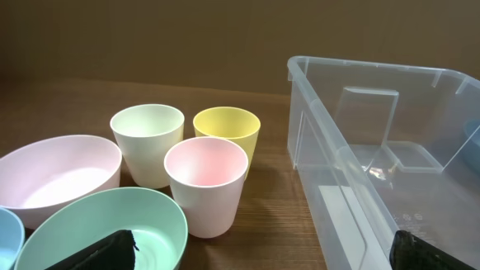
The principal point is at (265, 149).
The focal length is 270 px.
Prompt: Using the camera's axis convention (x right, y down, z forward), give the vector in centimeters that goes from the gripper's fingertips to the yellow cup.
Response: [-5.0, -6.7, 24.6]

